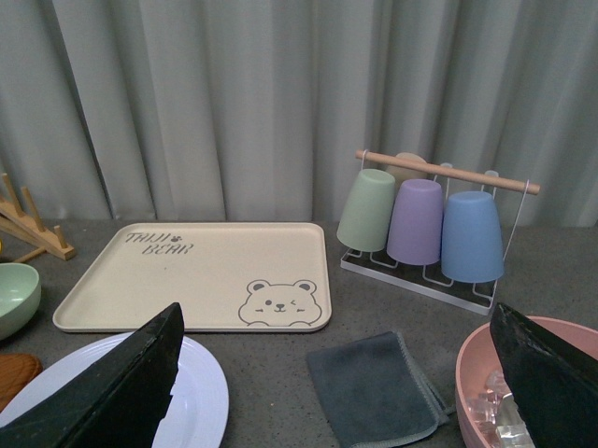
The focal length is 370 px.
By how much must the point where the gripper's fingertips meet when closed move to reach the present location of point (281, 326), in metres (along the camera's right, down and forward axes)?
(-0.032, 0.110, 0.406)

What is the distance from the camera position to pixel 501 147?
723 millimetres

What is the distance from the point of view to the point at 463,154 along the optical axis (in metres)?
0.704

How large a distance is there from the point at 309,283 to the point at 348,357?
0.163 meters

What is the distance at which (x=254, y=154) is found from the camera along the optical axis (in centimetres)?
69.1

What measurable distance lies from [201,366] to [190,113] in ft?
1.428

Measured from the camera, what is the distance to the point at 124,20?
599 millimetres

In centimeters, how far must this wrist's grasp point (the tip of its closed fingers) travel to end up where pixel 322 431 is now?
33.5

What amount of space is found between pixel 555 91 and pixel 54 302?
0.881 m

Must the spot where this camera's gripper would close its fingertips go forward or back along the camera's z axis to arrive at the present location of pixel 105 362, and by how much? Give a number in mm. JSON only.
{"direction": "back", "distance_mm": 25}

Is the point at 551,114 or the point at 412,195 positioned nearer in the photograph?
the point at 412,195

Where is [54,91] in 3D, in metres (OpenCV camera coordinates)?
(-0.422, -0.238, 0.635)

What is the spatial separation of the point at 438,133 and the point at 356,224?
30.2 centimetres

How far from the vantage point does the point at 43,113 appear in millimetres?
652

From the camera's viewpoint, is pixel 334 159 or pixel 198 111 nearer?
pixel 198 111

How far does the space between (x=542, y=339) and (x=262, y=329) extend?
44.2cm

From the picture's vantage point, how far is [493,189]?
0.519 m

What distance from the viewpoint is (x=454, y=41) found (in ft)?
2.092

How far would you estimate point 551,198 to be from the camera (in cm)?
74.0

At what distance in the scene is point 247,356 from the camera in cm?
46.6

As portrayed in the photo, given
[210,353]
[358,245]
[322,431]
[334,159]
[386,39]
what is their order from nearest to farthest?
1. [322,431]
2. [210,353]
3. [358,245]
4. [386,39]
5. [334,159]

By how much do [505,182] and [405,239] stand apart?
154 millimetres

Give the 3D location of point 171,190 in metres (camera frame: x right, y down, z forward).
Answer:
(-0.256, -0.076, 0.741)

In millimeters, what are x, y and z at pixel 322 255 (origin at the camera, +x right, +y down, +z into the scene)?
(41, 47, 654)

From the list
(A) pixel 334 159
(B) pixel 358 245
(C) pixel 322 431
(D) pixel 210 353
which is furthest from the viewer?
(A) pixel 334 159

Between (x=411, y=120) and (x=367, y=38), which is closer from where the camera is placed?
(x=367, y=38)

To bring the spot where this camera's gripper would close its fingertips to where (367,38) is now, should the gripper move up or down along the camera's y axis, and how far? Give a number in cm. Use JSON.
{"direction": "up", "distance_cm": 33.0}
